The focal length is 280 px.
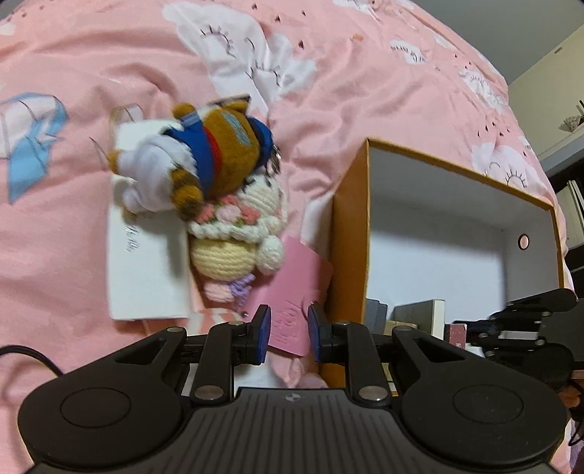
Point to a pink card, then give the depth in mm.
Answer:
(294,294), 257 mm

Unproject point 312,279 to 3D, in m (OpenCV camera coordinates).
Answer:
(0.020, 0.042, 0.273)

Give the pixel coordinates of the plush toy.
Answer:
(201, 160)

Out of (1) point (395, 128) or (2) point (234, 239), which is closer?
(2) point (234, 239)

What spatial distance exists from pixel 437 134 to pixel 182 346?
0.429 metres

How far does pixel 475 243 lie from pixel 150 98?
445 millimetres

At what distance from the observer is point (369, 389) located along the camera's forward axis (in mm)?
60

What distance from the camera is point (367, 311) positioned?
22.6cm

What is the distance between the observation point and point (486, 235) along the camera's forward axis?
352mm

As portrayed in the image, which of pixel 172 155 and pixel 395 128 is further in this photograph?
pixel 395 128

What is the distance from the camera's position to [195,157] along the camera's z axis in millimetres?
160

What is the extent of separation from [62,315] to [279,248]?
6.62 inches

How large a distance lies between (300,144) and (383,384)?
0.288 metres

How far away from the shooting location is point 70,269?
0.132 metres

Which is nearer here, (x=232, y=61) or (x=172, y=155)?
(x=172, y=155)

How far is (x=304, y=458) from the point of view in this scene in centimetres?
4.0

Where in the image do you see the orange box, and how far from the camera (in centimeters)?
(347, 235), 25.6 centimeters

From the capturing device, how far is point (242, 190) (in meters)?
0.228

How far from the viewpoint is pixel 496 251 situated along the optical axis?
13.69 inches

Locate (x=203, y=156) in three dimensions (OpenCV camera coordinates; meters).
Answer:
(-0.056, -0.051, 0.167)
